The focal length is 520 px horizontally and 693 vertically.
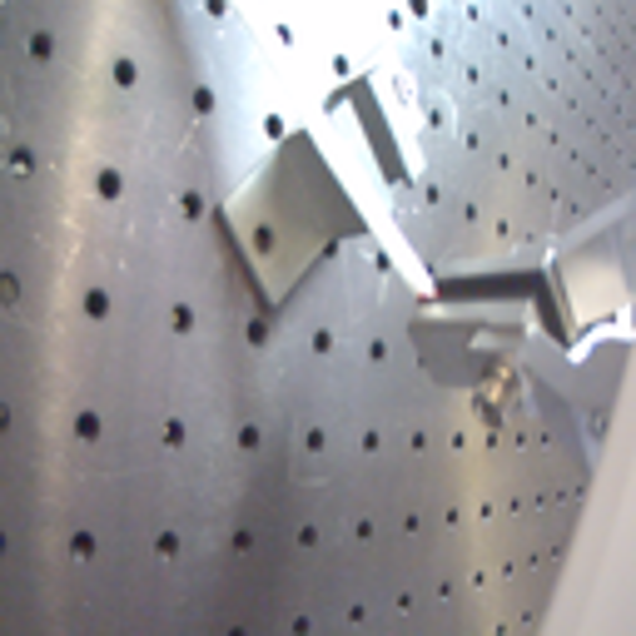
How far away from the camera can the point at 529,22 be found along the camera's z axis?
248 millimetres

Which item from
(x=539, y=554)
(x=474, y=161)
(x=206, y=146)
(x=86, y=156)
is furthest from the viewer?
(x=539, y=554)

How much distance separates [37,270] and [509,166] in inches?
7.90

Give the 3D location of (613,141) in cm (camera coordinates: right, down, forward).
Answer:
(19.8, -9.2, 31.1)

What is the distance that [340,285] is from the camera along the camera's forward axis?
0.172 m

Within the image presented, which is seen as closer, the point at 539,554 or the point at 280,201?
the point at 280,201

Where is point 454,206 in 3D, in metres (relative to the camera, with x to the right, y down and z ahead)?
(0.054, -0.035, 0.207)

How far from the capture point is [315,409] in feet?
0.546

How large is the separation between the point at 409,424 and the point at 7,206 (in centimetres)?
14.5

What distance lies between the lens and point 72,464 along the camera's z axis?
0.399 feet

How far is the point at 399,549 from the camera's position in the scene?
18.9cm

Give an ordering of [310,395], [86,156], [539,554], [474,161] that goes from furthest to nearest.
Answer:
[539,554], [474,161], [310,395], [86,156]

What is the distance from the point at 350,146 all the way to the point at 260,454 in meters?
0.072

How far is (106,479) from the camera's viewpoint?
4.99 inches

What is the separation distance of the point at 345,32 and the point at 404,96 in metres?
0.027

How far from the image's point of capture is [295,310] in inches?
6.38

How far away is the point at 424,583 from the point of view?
0.651 ft

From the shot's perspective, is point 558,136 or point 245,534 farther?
point 558,136

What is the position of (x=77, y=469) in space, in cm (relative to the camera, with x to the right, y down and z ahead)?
(-6.3, 2.8, 12.2)

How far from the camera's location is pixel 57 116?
0.119 meters

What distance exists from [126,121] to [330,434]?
0.316ft

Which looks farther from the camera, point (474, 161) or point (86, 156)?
point (474, 161)

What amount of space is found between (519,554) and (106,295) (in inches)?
8.34
